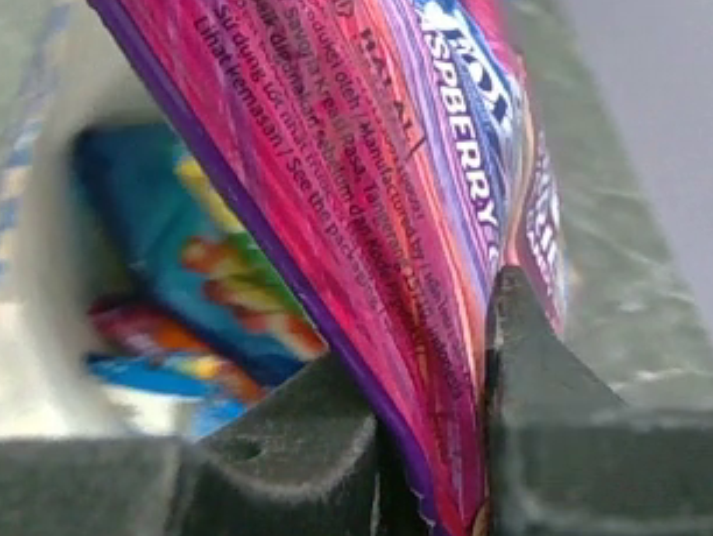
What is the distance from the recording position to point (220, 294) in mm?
499

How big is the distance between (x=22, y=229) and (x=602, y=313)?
0.470 m

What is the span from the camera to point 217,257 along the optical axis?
511 mm

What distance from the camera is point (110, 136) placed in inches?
19.81

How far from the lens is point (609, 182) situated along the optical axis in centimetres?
78.6

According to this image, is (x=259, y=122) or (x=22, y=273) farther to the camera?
(x=22, y=273)

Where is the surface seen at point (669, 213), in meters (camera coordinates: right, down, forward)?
(0.280, -0.048, 0.792)

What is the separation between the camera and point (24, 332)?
38.7 centimetres

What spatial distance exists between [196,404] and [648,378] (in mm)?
394

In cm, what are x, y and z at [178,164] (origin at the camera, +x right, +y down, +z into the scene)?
(-9.5, -5.7, 51.4)

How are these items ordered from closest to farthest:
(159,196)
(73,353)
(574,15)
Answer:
(73,353) → (159,196) → (574,15)

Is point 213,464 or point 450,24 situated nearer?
point 213,464

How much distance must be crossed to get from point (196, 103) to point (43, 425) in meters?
0.320

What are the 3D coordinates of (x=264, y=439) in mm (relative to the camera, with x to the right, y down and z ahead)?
(-7, 14, 82)

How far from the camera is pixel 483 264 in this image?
0.109m

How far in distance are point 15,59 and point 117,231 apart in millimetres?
178

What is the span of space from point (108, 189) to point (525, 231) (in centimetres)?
39.5

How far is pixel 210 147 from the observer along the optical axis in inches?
3.25

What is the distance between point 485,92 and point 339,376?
0.045 metres

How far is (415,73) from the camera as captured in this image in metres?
0.106

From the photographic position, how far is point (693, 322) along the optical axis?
0.753m

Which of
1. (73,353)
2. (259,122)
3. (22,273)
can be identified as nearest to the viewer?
(259,122)

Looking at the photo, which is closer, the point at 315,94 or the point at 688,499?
the point at 688,499
